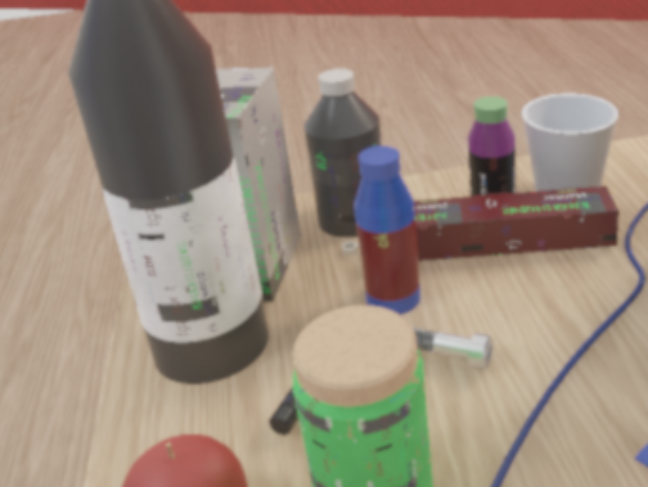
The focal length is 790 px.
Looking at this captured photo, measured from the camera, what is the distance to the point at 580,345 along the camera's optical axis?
0.560m

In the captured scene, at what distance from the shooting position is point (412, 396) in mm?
410

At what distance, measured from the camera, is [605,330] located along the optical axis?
1.877ft

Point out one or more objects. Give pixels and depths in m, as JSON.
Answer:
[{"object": "jar", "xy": [364, 423], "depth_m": 0.402}, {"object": "bottle", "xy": [491, 148], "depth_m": 0.685}]

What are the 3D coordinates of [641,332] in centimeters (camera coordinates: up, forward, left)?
(-6.7, 56.9, -23.5)

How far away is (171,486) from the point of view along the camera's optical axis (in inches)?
17.29

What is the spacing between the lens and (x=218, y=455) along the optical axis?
1.500ft

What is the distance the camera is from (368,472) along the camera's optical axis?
42.2 cm

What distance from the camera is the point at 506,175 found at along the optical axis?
0.702 meters

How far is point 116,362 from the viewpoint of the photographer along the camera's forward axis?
0.627 metres

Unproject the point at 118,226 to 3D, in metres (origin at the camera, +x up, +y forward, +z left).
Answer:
(0.012, 0.536, 0.133)

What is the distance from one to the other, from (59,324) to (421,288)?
1759 millimetres

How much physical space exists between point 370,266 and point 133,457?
0.682ft
